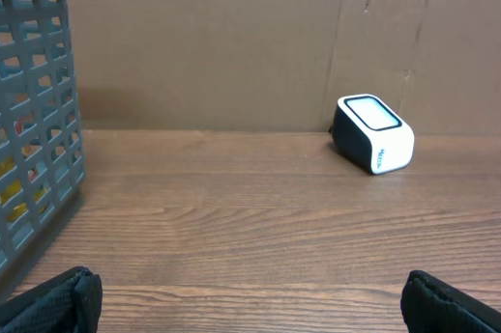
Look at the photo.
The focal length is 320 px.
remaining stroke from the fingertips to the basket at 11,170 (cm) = 15.3
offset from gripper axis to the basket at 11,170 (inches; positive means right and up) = [-7.3, -1.3]
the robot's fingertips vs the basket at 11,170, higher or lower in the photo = lower
